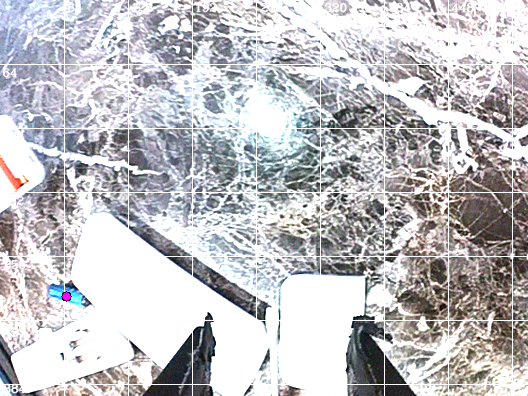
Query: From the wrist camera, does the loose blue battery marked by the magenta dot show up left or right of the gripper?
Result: left
